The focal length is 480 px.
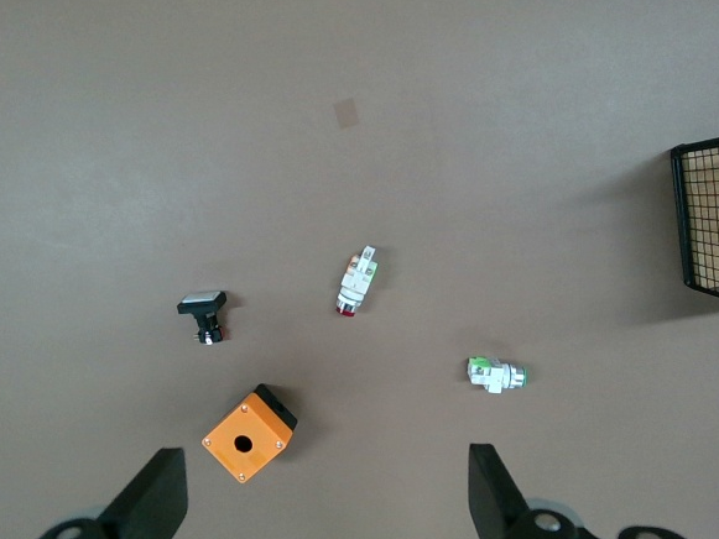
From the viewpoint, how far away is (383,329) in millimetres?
583

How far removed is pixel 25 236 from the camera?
61.3cm

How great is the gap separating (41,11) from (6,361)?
1.471 feet

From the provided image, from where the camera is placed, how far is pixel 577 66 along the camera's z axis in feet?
1.689

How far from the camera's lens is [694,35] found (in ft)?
1.637

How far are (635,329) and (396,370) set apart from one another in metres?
0.282

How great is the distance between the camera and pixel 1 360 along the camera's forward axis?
64.4cm

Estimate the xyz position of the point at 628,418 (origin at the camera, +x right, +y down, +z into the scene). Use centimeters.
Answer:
(32.2, 17.9, 56.7)

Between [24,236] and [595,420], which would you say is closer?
[595,420]

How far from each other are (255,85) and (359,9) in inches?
5.66

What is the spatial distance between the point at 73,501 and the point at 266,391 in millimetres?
342

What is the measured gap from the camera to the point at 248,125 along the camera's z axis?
56.2 cm

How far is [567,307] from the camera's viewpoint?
0.555 metres

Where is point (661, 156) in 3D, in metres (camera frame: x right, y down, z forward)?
(0.329, -0.123, 0.519)

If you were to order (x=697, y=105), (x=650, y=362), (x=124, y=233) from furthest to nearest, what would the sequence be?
1. (x=124, y=233)
2. (x=650, y=362)
3. (x=697, y=105)

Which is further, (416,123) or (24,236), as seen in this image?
(24,236)

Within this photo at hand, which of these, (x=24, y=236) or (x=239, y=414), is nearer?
(x=239, y=414)

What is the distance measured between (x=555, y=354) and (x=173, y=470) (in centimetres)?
51.4

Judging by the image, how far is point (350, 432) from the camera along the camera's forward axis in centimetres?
60.8

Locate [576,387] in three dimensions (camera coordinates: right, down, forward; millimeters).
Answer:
(259, 141, 568)

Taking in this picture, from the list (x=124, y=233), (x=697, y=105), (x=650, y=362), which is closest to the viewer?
(x=697, y=105)

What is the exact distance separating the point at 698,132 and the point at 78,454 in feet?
2.841

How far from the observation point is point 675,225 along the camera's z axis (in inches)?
20.79
